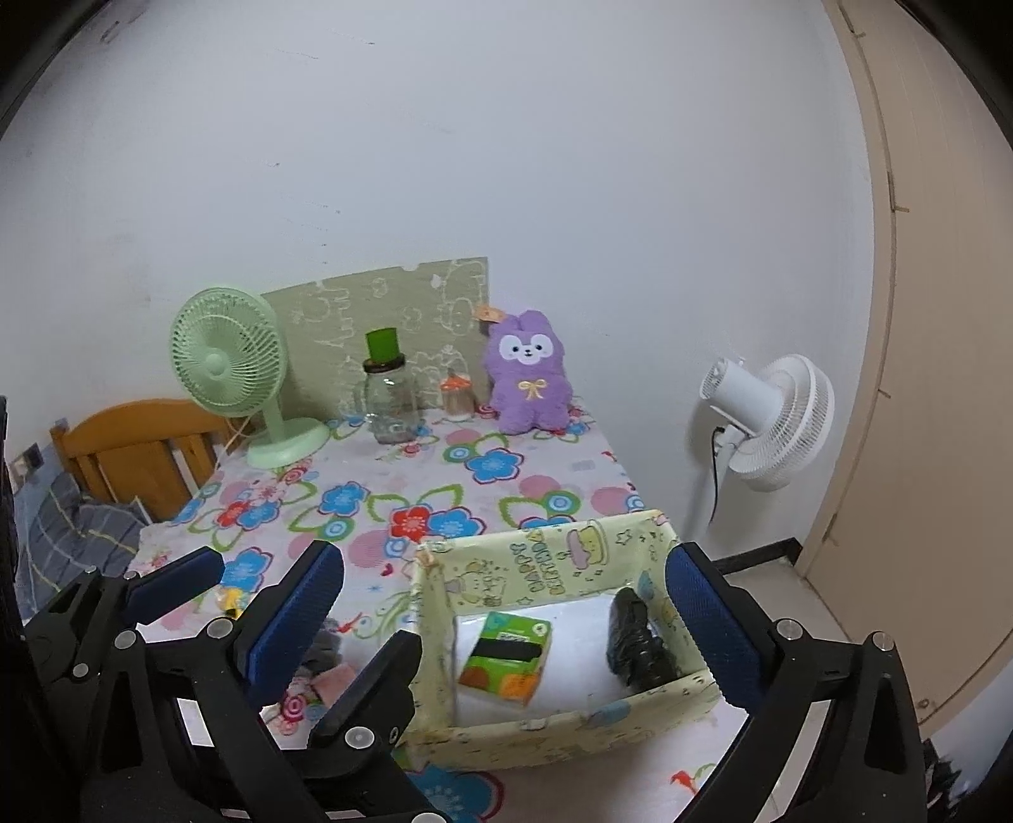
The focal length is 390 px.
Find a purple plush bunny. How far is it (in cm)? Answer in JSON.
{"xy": [528, 374], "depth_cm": 62.9}
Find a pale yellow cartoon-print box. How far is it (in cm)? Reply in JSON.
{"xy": [500, 564], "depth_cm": 29.1}
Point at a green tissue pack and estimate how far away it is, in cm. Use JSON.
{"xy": [506, 656], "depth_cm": 25.6}
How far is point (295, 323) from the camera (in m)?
0.67
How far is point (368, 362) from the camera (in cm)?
59.7
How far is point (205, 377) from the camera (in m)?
0.46
